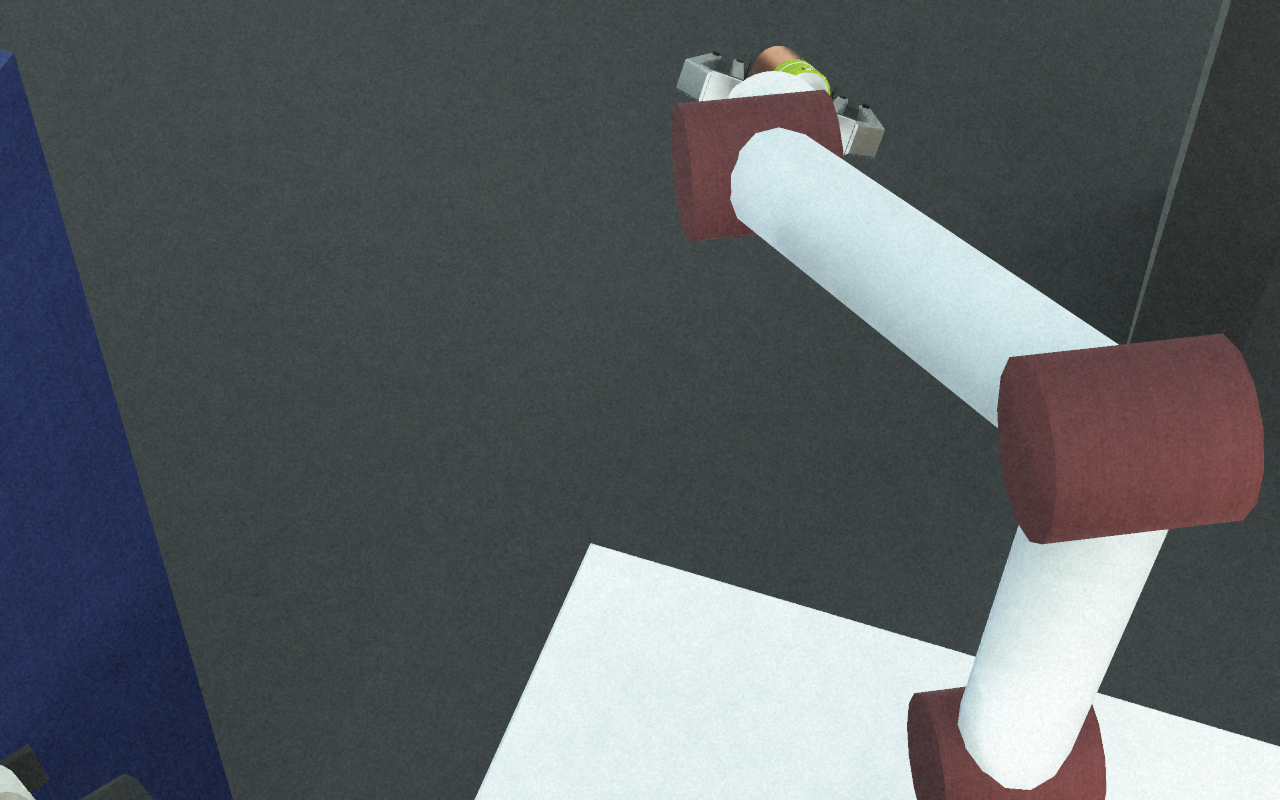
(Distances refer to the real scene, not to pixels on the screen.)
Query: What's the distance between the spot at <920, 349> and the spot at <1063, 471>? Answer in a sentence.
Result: The spot at <920, 349> and the spot at <1063, 471> are 0.13 m apart.
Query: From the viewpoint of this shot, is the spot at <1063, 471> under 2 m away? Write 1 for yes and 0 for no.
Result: 1
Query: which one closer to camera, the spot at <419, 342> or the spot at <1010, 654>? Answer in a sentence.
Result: The nearer to the camera, of the spot at <419, 342> and the spot at <1010, 654>, is the spot at <1010, 654>.
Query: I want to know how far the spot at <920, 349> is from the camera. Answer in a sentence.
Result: In this image, the depth of the spot at <920, 349> is roughly 0.83 m.
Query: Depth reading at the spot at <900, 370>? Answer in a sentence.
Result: The estimated depth of the spot at <900, 370> from the camera is 2.39 m.
